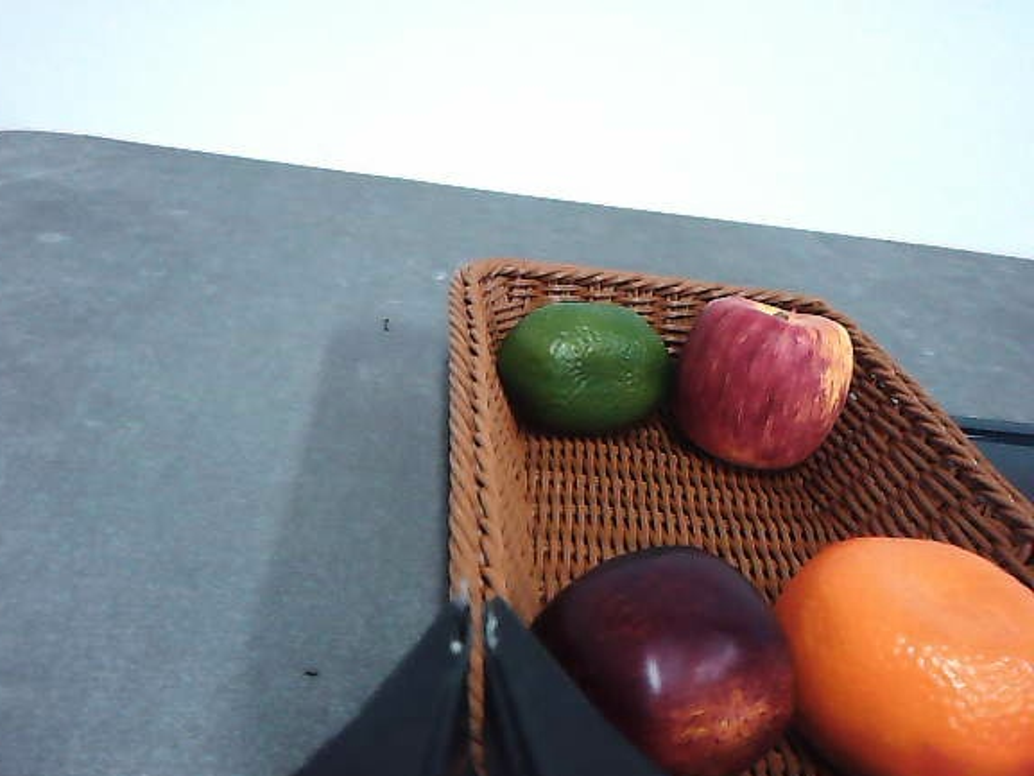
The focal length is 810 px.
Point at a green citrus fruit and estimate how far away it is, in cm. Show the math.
Pixel: (585, 368)
Edges: (584, 301), (584, 434)
Size in pixels = 434 - 301 = 133 px
True size ≈ 5.9 cm
Depth = focal length × true size / size in pixels = 810 × 5.9 / 133 = 35.9 cm
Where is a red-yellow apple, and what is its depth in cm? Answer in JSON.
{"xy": [764, 380], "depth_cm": 33.1}
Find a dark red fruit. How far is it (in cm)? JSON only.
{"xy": [676, 655], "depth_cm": 19.4}
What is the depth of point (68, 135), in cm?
68.3
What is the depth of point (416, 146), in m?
0.697
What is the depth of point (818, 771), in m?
0.238
